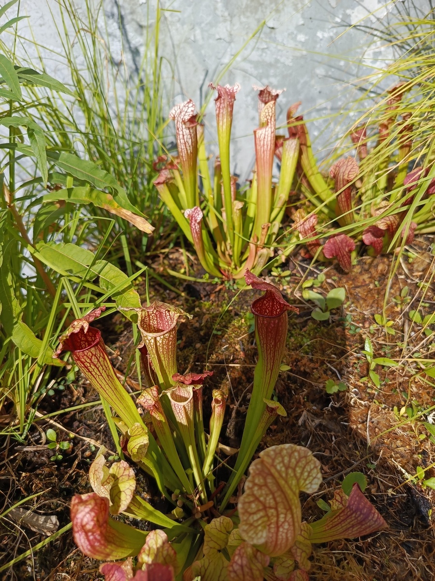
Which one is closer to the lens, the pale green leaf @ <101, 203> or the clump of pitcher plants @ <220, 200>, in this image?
The pale green leaf
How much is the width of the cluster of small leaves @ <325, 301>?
0.055m
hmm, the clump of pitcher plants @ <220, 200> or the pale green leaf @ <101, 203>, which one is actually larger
The clump of pitcher plants
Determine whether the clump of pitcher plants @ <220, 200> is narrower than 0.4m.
Yes
